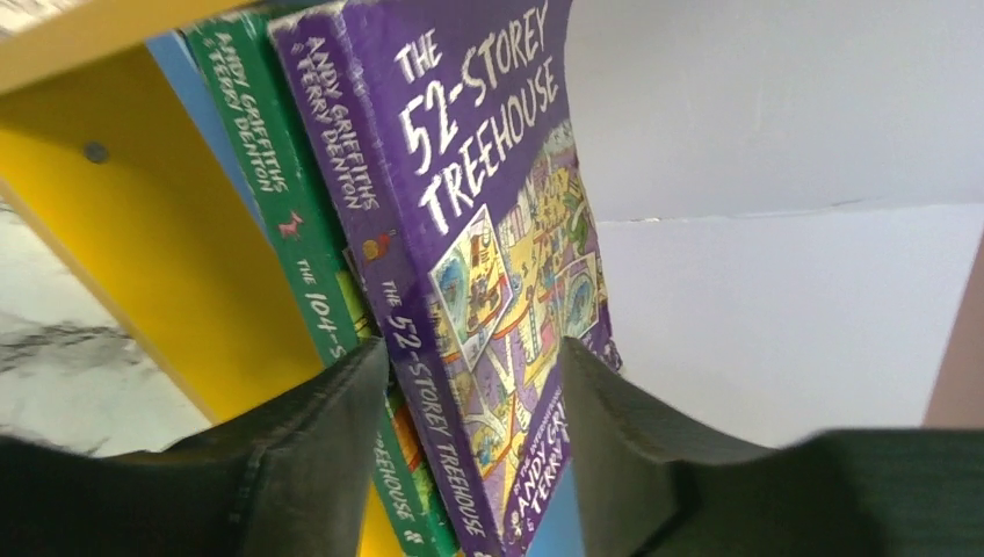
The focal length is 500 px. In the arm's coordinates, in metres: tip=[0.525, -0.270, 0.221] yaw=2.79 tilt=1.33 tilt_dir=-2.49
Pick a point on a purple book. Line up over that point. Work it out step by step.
Purple book: pixel (425, 78)
Where the gripper would land: (459, 347)
Gap right in the image ≈ -0.027 m
Gap up in the image ≈ 0.071 m
Image right, in the arm's axes = (cos(yaw), sin(yaw)) = (cos(2.79), sin(2.79)) = (-0.939, 0.344)
Image up, in the arm's axes = (-sin(yaw), cos(yaw)) = (-0.344, -0.939)
Move = gap right × image right + gap up × image up = -0.027 × (-0.939, 0.344) + 0.071 × (-0.344, -0.939) = (0.001, -0.076) m
New position = tip + move = (0.525, -0.270) + (0.001, -0.076) = (0.526, -0.346) m
Distance to move = √(0.001² + (-0.076)²) = 0.076 m
Lined up to begin with (within 0.02 m)? 0.076 ≥ 0.02, so no
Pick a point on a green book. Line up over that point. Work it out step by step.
Green book: pixel (230, 46)
Where the gripper would land: (459, 347)
Gap right in the image ≈ -0.058 m
Gap up in the image ≈ 0.073 m
Image right, in the arm's axes = (cos(yaw), sin(yaw)) = (cos(2.79), sin(2.79)) = (-0.939, 0.344)
Image up, in the arm's axes = (-sin(yaw), cos(yaw)) = (-0.344, -0.939)
Move = gap right × image right + gap up × image up = -0.058 × (-0.939, 0.344) + 0.073 × (-0.344, -0.939) = (0.029, -0.088) m
New position = tip + move = (0.525, -0.270) + (0.029, -0.088) = (0.554, -0.358) m
Distance to move = √(0.029² + (-0.088)²) = 0.093 m
Lined up to begin with (within 0.02 m)? 0.093 ≥ 0.02, so no
